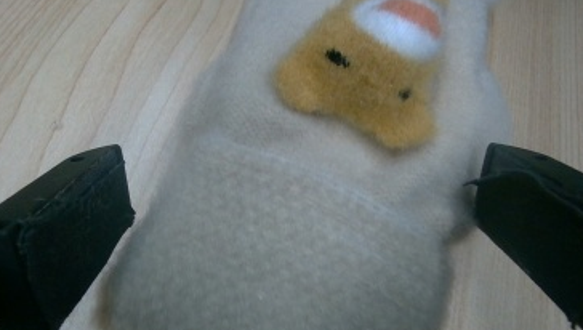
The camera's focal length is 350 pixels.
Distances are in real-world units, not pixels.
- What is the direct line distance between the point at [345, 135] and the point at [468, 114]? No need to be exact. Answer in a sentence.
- I'd say 3 cm.
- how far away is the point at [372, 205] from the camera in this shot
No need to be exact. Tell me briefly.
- Close to 8 cm.
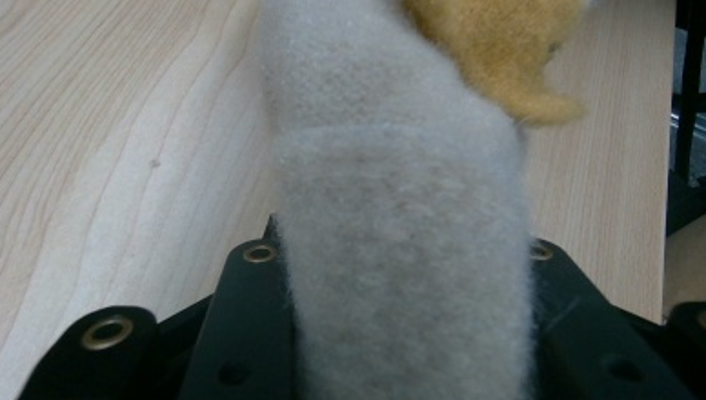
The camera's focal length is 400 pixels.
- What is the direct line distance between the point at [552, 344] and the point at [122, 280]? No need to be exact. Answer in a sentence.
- I'd say 15 cm.
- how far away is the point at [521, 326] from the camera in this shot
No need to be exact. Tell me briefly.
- Close to 6 cm.
